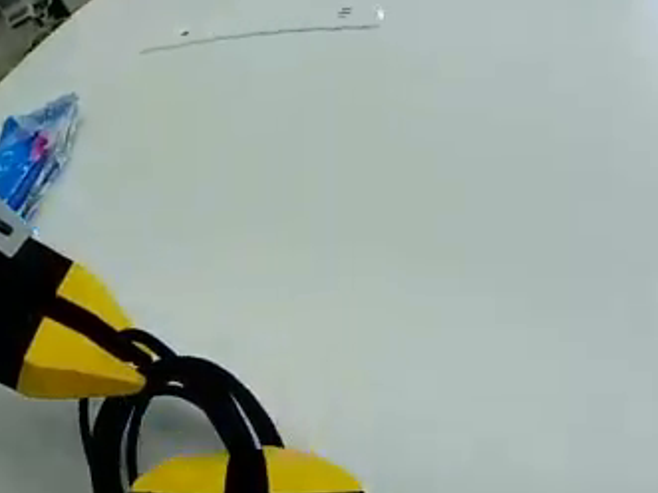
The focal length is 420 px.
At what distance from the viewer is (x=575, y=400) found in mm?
154

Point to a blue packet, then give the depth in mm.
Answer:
(26, 152), 329 mm

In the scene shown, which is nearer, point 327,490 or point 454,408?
point 327,490

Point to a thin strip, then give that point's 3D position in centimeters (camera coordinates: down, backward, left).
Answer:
(265, 30), at (-22.6, -39.6, 5.6)

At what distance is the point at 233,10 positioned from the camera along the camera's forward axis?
1.484ft

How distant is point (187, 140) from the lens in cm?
30.5

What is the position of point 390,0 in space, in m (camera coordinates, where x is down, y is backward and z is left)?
(-0.256, -0.388, -0.077)

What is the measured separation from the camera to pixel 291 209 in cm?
24.4

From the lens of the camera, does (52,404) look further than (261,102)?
No

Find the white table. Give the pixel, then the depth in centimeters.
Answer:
(474, 195), 22.6 centimeters

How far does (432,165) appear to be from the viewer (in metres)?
0.243

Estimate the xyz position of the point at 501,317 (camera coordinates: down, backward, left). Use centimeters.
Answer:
(3.1, -18.4, -8.2)

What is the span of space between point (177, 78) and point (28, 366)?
13.59 inches

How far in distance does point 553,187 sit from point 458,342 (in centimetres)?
11.2

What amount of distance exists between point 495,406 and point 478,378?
1.5cm

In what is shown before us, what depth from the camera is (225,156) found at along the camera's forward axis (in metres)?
0.284

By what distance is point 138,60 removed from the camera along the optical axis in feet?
1.420

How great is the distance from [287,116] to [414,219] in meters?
0.132

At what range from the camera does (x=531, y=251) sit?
0.199 m

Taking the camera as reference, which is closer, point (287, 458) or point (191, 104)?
point (287, 458)

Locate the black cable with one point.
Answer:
[108, 444]
